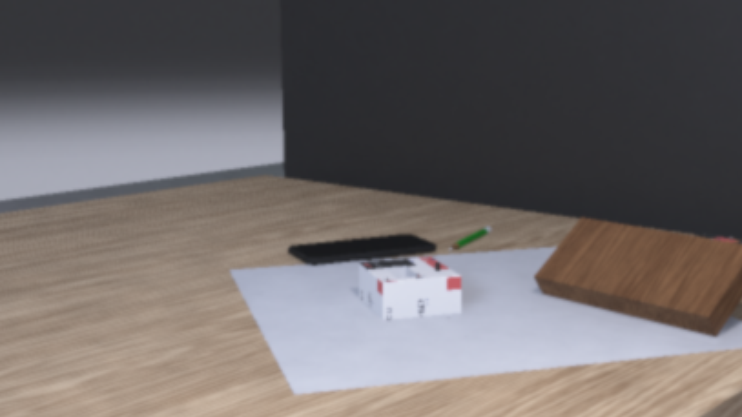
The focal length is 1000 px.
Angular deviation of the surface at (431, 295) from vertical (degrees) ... 0
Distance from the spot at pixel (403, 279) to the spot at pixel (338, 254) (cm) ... 22
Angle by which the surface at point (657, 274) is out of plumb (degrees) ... 56
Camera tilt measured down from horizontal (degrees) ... 10
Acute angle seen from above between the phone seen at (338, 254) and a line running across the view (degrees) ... 24
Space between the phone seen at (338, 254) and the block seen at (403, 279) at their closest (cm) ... 13
